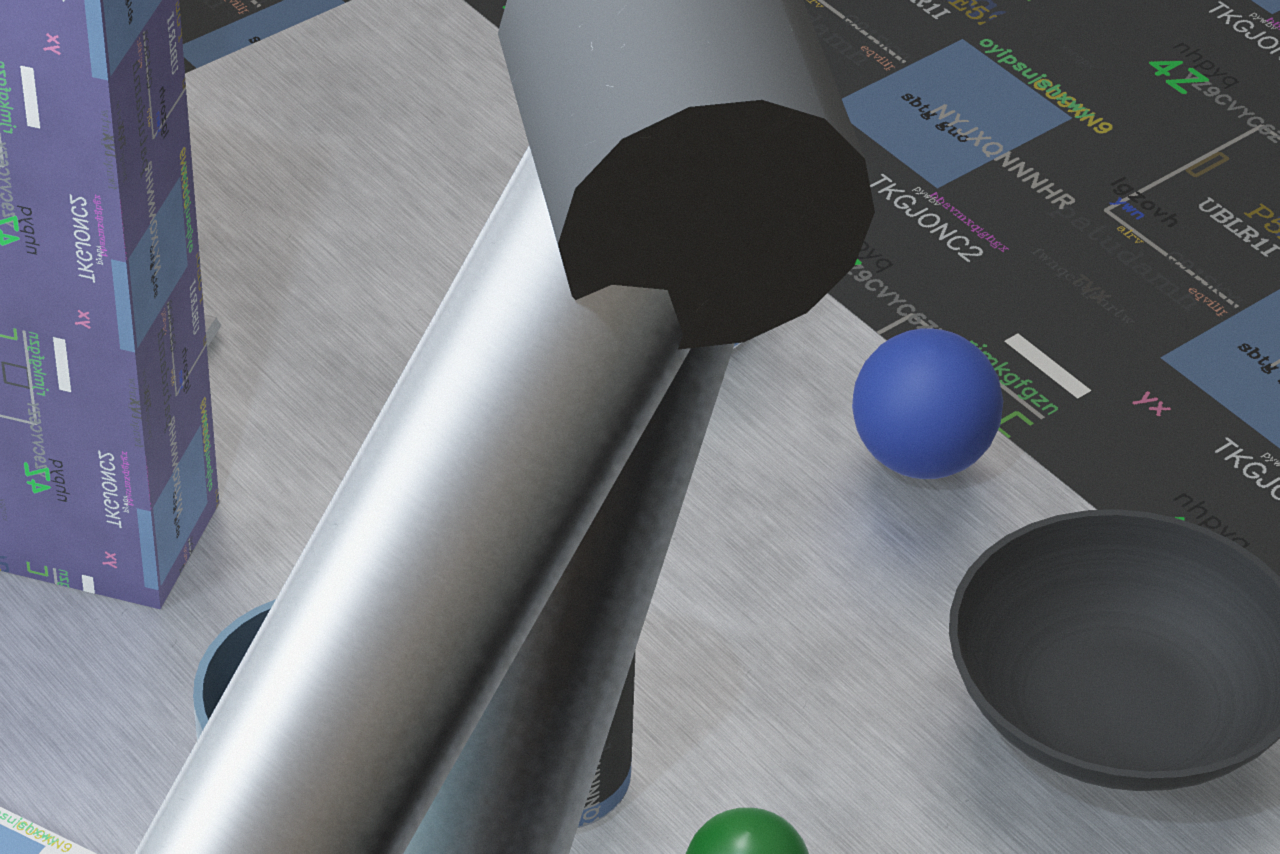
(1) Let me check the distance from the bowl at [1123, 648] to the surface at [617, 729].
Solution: Approx. 204 millimetres.
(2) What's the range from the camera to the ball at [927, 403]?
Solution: Approx. 1302 millimetres.
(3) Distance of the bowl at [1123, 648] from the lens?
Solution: Approx. 1274 millimetres.
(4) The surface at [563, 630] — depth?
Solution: Approx. 758 millimetres.
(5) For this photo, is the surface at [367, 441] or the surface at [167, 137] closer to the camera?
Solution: The surface at [367, 441].
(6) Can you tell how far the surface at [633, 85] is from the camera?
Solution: Approx. 663 millimetres.
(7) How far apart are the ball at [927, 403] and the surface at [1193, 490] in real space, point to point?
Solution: Approx. 970 millimetres.
